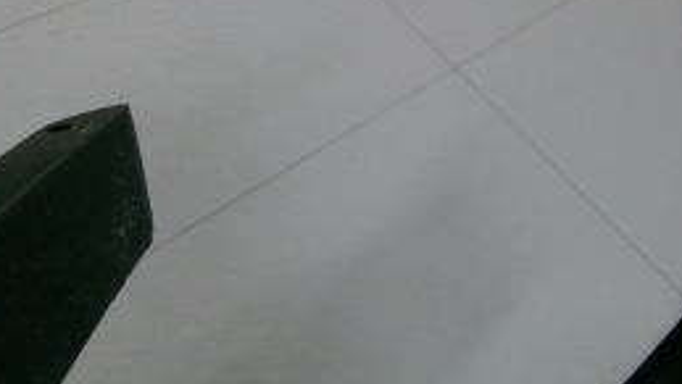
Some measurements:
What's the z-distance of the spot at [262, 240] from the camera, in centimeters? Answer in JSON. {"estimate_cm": 16.4}
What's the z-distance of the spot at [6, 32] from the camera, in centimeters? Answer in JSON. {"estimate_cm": 19.0}
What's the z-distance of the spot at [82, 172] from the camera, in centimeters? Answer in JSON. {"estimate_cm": 7.6}
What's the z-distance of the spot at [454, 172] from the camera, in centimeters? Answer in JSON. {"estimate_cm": 17.9}
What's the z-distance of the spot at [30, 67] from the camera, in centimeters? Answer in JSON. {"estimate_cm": 18.4}
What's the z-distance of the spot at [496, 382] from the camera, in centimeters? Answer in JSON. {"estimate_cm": 15.0}
